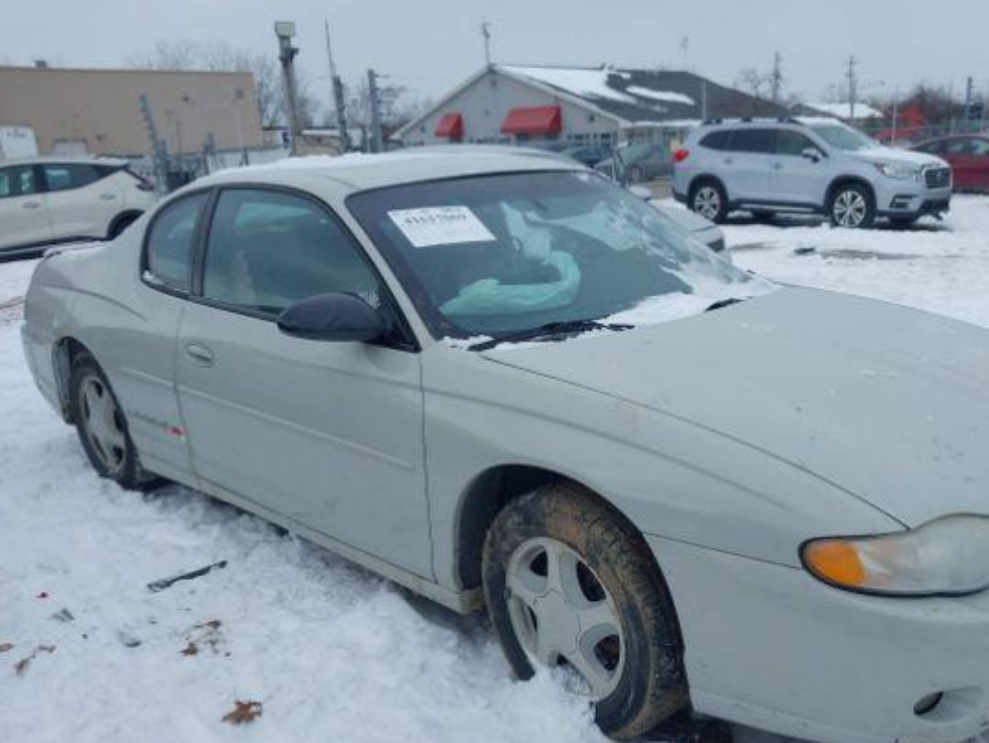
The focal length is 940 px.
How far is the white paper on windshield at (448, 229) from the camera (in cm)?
318.2
